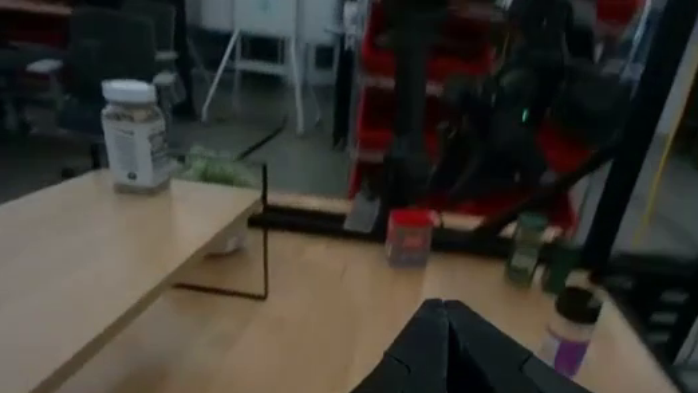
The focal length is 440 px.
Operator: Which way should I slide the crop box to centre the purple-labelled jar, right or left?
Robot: Right.
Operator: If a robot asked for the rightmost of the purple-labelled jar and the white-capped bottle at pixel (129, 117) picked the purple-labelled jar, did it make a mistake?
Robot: No.
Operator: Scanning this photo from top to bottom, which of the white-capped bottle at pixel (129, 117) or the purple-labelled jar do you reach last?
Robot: The purple-labelled jar.
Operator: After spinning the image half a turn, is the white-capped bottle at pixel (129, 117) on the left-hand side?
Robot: No.
